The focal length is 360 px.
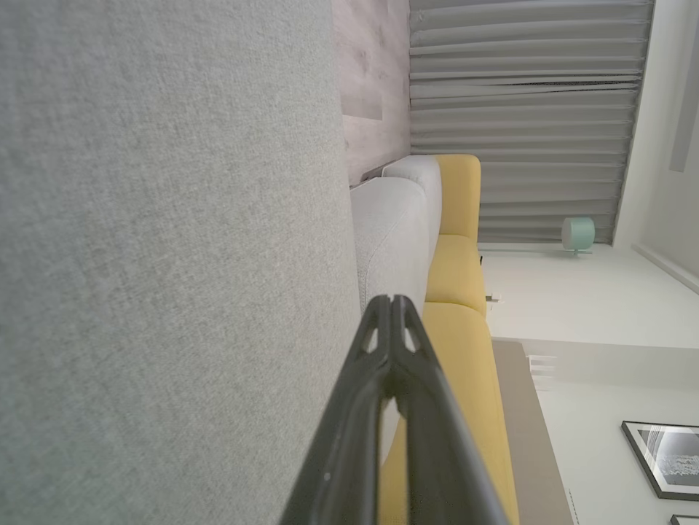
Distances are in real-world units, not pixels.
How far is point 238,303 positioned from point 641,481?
6.288ft

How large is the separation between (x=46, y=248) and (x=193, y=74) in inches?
3.50

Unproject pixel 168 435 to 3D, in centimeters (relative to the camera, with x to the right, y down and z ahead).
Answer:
(-6.9, 6.6, 13.9)

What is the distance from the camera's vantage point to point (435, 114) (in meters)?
3.332

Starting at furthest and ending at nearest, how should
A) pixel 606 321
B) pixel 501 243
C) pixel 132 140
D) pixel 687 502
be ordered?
pixel 501 243 > pixel 606 321 > pixel 687 502 > pixel 132 140

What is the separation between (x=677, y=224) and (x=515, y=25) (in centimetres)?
216.3

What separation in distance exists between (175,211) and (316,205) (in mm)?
138

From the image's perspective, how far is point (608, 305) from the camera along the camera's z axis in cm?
215.4

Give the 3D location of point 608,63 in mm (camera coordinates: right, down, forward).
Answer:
(2195, -1703, 2818)

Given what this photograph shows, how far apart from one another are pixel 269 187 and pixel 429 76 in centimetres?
353.8

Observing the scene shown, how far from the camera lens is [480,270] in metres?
2.175

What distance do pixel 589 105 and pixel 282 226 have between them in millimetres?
3745

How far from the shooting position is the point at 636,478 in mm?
1307

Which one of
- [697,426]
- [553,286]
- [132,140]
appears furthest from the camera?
[553,286]

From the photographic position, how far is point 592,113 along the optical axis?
2967mm

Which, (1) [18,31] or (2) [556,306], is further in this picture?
(2) [556,306]

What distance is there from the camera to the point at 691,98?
8.311 ft

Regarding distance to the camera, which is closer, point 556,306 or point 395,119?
point 556,306

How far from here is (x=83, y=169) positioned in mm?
111

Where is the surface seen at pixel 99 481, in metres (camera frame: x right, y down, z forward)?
(-0.079, 0.069, 0.114)

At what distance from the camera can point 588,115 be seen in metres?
2.984

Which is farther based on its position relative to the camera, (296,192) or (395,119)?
(395,119)

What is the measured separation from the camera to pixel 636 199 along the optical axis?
301.9 cm
